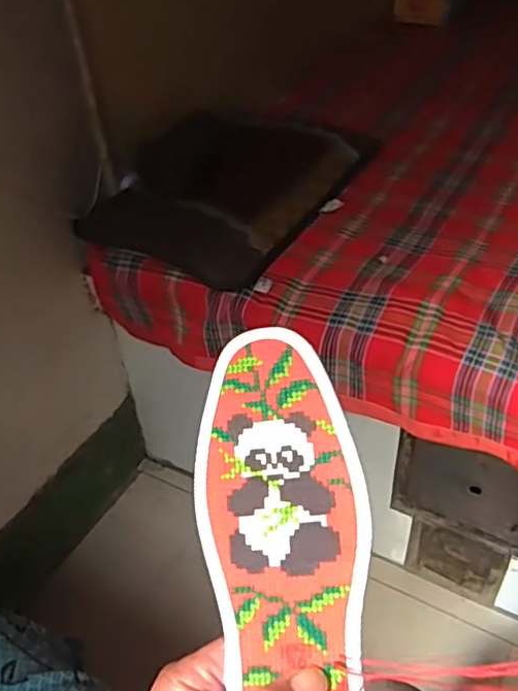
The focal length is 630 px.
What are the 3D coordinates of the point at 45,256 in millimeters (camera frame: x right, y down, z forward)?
(-341, -141, 1019)

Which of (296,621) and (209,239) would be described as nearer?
(296,621)

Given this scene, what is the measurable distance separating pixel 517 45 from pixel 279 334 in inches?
72.12

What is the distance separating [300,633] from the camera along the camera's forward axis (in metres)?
0.261

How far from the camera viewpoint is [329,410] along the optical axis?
288 mm

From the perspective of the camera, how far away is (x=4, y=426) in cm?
104.1

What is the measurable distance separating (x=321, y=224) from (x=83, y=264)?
413 millimetres

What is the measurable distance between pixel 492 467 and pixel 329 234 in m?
0.453

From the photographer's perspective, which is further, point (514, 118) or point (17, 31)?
point (514, 118)

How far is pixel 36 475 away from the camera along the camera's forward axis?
3.722 ft

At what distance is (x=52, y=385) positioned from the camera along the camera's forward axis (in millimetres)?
1121

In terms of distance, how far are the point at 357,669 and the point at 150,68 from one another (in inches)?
41.12

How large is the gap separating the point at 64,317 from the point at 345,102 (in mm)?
851

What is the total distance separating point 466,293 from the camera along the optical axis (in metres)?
0.906

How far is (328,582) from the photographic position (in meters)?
0.265

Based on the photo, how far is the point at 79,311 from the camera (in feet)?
3.728

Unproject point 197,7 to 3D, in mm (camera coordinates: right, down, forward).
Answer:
(-104, -574, 1112)

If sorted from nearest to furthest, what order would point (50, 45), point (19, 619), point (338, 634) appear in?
point (338, 634)
point (19, 619)
point (50, 45)

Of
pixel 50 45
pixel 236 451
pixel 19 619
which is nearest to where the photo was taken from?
pixel 236 451

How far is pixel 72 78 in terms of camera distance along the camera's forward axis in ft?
3.156

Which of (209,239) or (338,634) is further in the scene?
(209,239)

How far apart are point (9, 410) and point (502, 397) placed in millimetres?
767

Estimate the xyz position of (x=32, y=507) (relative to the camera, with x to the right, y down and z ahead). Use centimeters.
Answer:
(-41.6, 30.1, 114.2)
